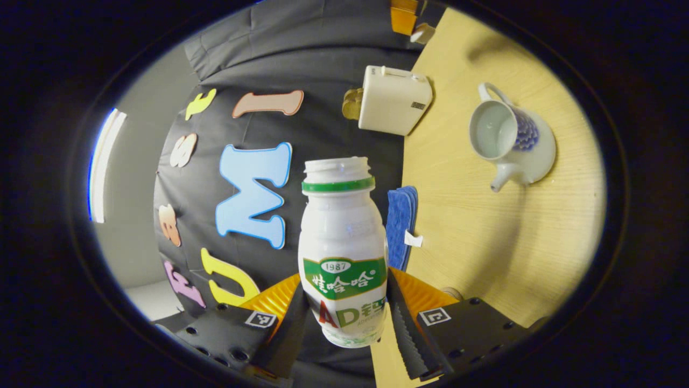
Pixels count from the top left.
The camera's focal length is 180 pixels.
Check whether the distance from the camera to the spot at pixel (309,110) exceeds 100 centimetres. no
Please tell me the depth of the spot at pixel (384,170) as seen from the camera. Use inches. The camera is 21.1 inches from the spot at pixel (384,170).
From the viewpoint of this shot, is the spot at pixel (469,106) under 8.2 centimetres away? no
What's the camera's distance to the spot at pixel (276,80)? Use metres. Close to 0.517 metres.
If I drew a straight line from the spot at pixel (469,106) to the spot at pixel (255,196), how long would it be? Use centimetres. ~63.3 centimetres
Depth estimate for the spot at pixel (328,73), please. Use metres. 0.509 metres or so.
